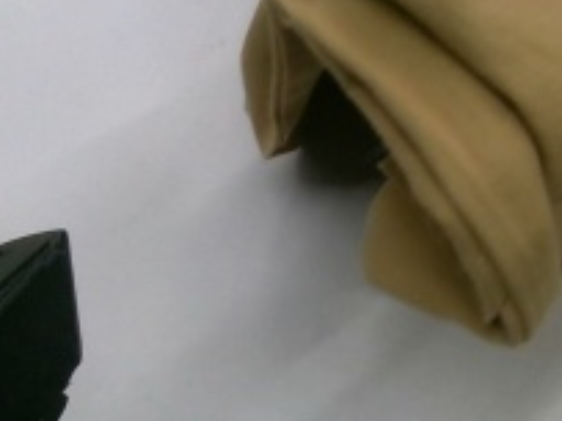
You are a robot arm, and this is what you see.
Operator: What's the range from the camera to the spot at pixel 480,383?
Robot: Around 7.6 inches.
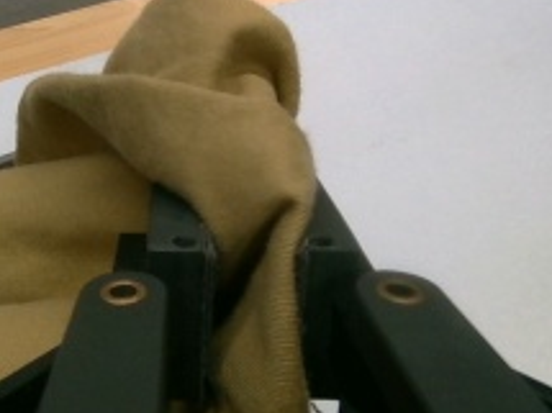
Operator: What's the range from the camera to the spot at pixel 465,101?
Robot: Around 17.2 inches.
